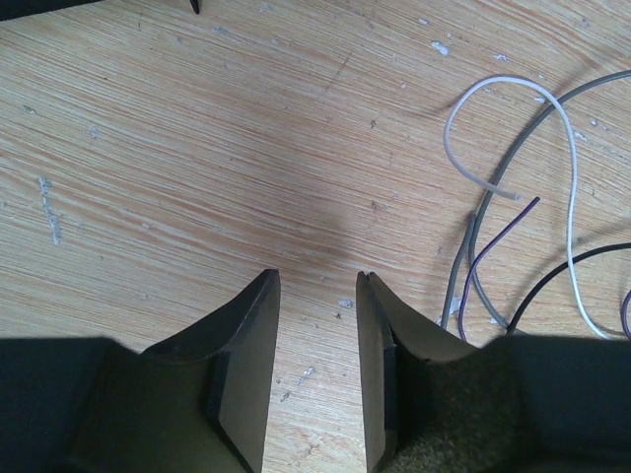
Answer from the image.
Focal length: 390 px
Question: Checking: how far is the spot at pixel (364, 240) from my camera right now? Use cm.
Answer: About 16.5 cm.

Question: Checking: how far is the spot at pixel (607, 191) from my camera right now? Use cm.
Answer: About 18.1 cm.

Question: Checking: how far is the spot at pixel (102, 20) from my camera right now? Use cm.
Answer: About 13.8 cm.

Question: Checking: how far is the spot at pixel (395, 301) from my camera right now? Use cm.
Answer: About 10.7 cm.

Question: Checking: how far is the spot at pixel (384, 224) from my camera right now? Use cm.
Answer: About 16.5 cm.

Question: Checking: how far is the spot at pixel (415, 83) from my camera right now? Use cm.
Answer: About 16.0 cm.

